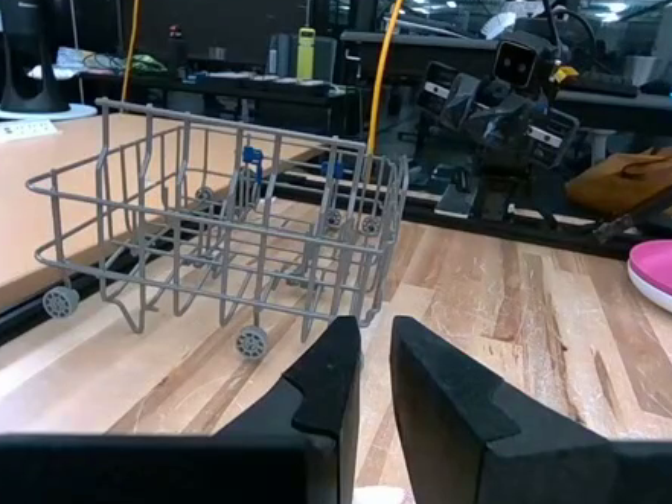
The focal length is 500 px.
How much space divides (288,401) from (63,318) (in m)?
0.45

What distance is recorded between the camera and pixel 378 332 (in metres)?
0.47

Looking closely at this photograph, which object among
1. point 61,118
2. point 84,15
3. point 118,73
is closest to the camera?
point 61,118

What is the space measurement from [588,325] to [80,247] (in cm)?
58.0

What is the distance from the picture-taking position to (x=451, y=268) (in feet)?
2.07

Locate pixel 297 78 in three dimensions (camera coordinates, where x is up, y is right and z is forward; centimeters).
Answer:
(100.1, -22.2, 284.0)

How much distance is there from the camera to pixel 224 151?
1111mm

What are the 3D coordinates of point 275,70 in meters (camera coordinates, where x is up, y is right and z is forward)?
(1.075, -0.363, 2.917)

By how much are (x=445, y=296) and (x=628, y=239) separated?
39.0cm

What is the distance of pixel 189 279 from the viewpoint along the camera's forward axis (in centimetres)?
53.1

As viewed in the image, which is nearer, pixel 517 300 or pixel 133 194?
pixel 517 300

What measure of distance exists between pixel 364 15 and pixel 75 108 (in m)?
1.70

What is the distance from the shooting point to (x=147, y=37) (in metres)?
3.00

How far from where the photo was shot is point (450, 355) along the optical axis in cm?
8.4

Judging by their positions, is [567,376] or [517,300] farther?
[517,300]

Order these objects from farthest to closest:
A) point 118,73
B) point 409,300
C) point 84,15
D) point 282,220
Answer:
point 84,15
point 118,73
point 282,220
point 409,300

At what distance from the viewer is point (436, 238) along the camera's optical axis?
728 millimetres

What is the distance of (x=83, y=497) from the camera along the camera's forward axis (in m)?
0.04

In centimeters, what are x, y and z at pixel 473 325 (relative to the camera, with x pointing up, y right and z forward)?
(-7.4, 13.8, 50.3)

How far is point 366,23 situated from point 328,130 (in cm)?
135.1

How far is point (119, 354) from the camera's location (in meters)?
0.40

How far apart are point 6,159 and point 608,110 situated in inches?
48.02

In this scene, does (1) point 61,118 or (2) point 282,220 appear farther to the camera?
(1) point 61,118
